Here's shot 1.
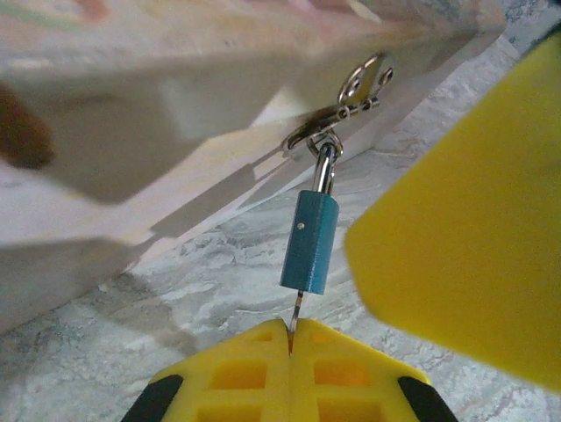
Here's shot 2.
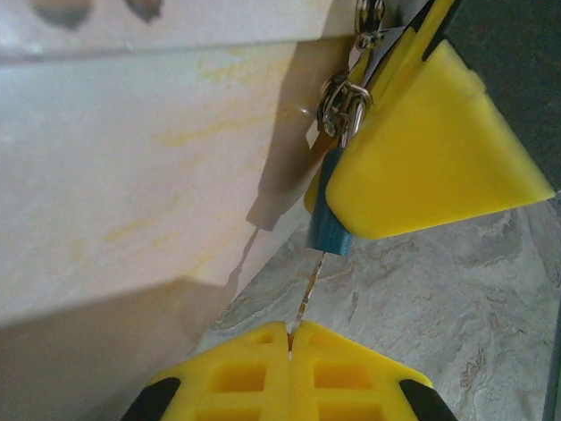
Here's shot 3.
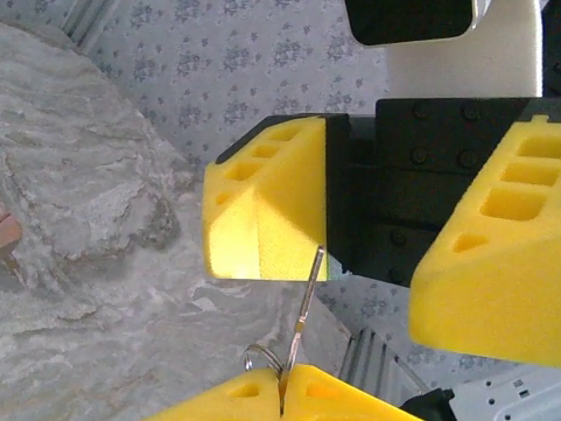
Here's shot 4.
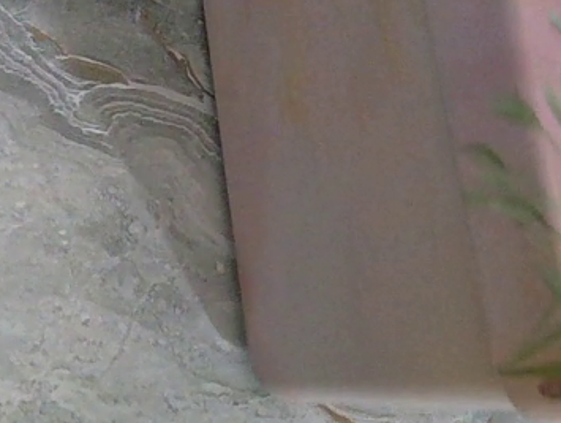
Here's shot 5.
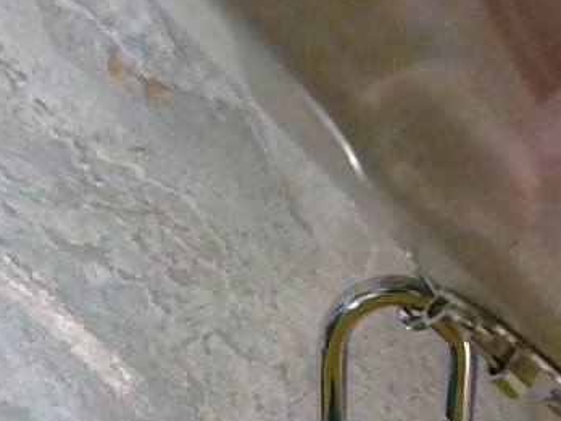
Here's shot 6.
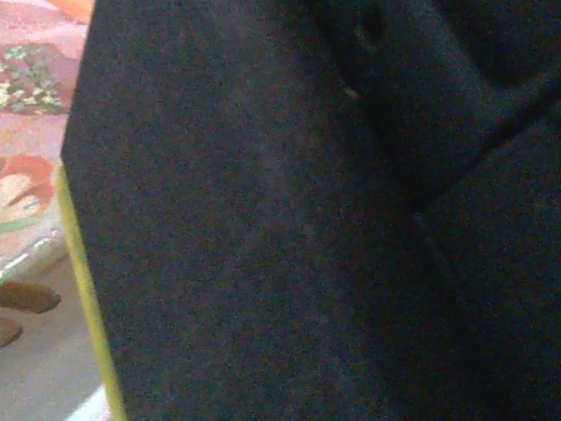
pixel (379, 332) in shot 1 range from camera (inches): 5.7
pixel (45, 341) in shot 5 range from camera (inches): 5.2
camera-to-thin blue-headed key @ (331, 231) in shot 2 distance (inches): 3.2
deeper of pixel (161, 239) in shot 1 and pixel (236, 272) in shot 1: pixel (236, 272) in shot 1
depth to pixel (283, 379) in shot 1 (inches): 2.5
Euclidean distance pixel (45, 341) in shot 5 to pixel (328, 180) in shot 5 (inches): 2.6
